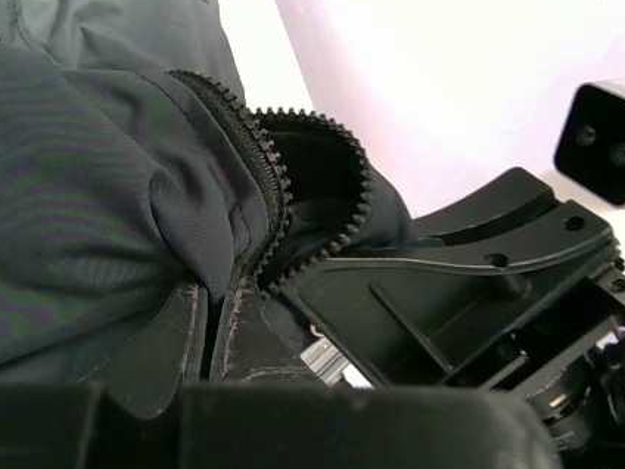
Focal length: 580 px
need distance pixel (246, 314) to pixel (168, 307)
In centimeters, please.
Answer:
Approximately 1.6 cm.
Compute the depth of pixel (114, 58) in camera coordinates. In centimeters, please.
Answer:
I'd say 27.2 cm.
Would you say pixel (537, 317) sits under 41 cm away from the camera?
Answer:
Yes.
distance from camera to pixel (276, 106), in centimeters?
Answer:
Close to 60.1 cm.
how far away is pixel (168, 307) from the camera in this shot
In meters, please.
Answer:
0.114 m from the camera.
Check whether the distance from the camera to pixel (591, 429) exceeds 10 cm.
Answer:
Yes.
